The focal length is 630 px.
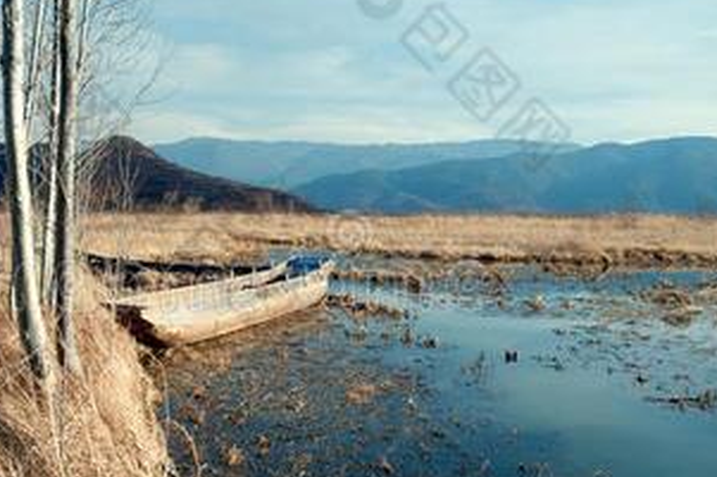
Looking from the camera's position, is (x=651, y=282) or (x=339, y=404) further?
(x=651, y=282)

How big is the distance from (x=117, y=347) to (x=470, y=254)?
27.3 m

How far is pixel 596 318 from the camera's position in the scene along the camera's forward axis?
60.4 ft

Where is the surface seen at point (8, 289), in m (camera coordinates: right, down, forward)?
(-6.03, 0.89, 9.94)

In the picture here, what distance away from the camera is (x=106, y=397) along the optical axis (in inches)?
234

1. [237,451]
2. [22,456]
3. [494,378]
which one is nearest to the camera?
[22,456]

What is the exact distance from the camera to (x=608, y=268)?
1232 inches

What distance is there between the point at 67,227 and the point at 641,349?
12462 mm

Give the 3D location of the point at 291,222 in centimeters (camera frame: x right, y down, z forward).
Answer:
(-565, -115, 5097)

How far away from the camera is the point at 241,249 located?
33332mm

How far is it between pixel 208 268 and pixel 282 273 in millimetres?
2448

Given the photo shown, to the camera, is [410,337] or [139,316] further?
[410,337]

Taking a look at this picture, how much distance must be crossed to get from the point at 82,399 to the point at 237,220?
4657 centimetres

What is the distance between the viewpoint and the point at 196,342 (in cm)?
1294

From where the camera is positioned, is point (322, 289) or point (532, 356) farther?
point (322, 289)

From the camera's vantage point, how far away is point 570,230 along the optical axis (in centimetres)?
4626

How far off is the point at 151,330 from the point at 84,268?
1849mm

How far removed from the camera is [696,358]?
14.1m

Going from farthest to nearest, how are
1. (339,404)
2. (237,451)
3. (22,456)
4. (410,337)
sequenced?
1. (410,337)
2. (339,404)
3. (237,451)
4. (22,456)

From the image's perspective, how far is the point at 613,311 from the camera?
19.6 m

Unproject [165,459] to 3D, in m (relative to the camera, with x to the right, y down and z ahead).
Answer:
(-1.76, 2.01, 5.46)

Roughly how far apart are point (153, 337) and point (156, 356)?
1.67 ft

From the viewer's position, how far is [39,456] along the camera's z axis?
4.25 m
